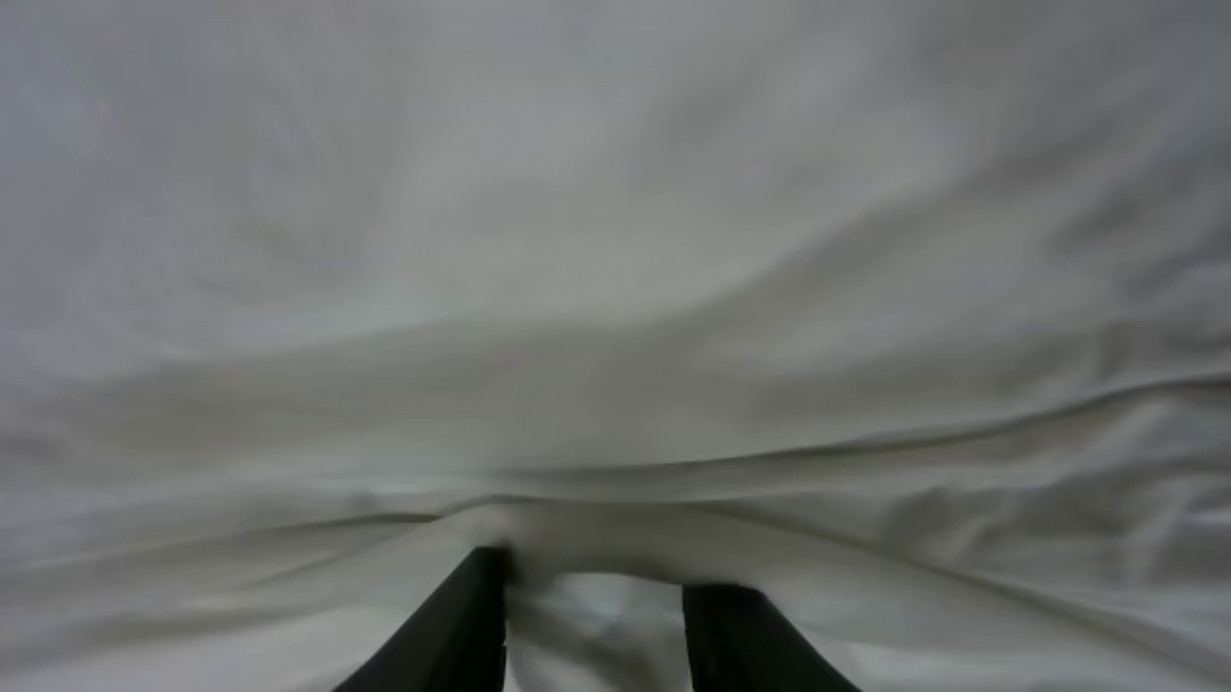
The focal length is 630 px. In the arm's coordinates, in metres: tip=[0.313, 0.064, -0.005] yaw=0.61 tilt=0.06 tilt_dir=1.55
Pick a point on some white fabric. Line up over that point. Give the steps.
White fabric: at (741, 268)
Where the gripper would land: (607, 557)
Gap right in the image ≈ 0.018 m
Gap up in the image ≈ 0.046 m
Image right, in the arm's axes = (cos(yaw), sin(yaw)) = (cos(0.61), sin(0.61)) = (0.820, 0.573)
Image up, in the arm's axes = (-sin(yaw), cos(yaw)) = (-0.573, 0.820)
Move = gap right * image right + gap up * image up = 0.018 * (0.820, 0.573) + 0.046 * (-0.573, 0.820) = (-0.012, 0.048) m
Goal = tip + move = (0.313, 0.064) + (-0.012, 0.048) = (0.301, 0.112) m
Length of the move = sqrt((-0.012)^2 + 0.048^2) = 0.049 m
Lined up to begin with (within 0.02 m)? 0.049 >= 0.02, so no
